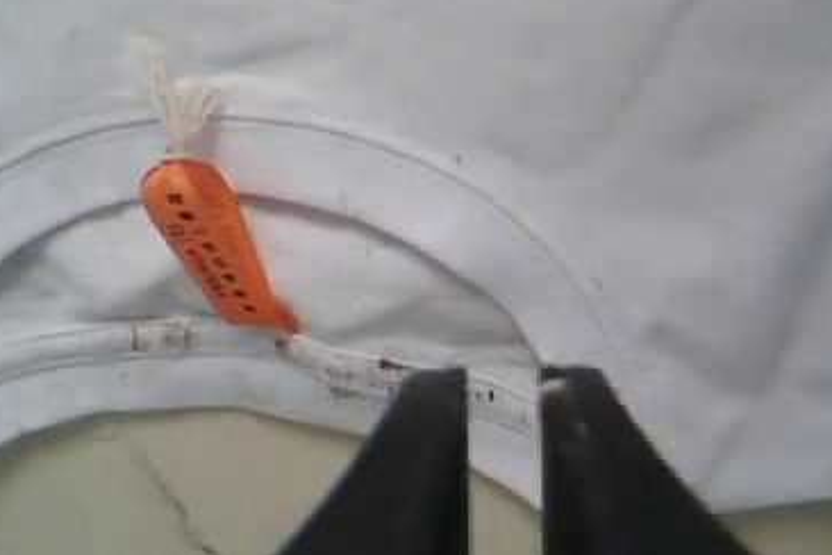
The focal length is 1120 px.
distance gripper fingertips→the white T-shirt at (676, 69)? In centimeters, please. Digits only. 13
